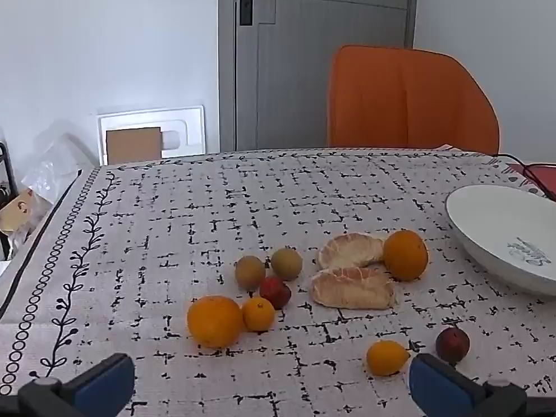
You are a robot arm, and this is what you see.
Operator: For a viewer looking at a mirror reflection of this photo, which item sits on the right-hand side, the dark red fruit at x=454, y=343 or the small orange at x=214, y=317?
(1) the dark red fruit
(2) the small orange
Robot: (2) the small orange
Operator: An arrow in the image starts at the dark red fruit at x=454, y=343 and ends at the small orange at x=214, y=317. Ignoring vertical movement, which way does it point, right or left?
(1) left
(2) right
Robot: (1) left
